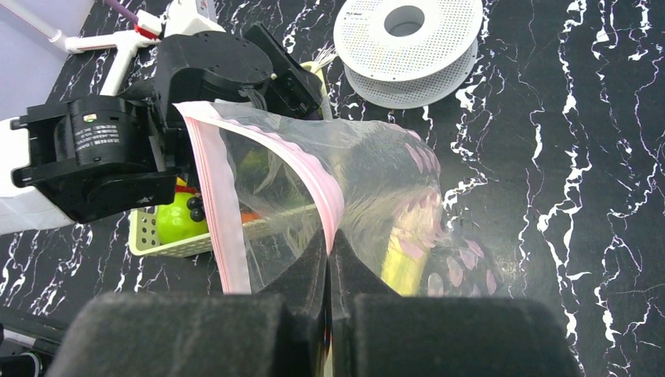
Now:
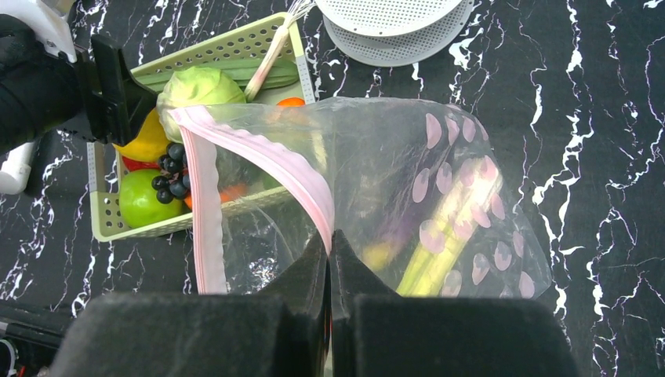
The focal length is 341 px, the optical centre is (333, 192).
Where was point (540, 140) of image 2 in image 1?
[542, 172]
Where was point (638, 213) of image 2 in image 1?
[641, 240]
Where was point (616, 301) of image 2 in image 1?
[627, 327]
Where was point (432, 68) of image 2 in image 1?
[440, 110]
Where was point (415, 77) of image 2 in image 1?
[425, 117]
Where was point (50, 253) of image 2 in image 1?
[84, 271]
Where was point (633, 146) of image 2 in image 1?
[630, 178]
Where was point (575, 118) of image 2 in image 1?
[574, 154]
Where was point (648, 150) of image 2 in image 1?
[644, 182]
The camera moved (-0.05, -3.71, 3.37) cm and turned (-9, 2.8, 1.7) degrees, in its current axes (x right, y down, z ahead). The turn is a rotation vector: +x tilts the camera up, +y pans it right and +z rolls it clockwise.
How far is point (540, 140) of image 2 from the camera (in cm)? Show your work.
Same point in image 1: (542, 172)
Lens distortion: small
Without the rotation = (542, 172) rotated by (9, -2.8, -1.7) degrees = (523, 113)
Shift in y = 113 − 140 = -27 px
Pixels from centre = 113 − 192 = -79 px
Depth = (focal length × move down − pixels from centre × move ahead) / shift = (341 × (-3.71) − (-79) × 3.37) / (-27) = (-1265.11 − (-266.23)) / (-27) = -998.88 / (-27) = 37.0 cm
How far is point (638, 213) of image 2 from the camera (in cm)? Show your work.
Same point in image 1: (641, 240)
Lens distortion: small
Without the rotation = (641, 240) rotated by (9, -2.8, -1.7) degrees = (610, 177)
Shift in y = 177 − 213 = -36 px
Pixels from centre = 177 − 192 = -15 px
Depth = (focal length × move down − pixels from centre × move ahead) / shift = (341 × (-3.71) − (-15) × 3.37) / (-36) = (-1265.11 − (-50.55)) / (-36) = -1214.56 / (-36) = 33.7 cm
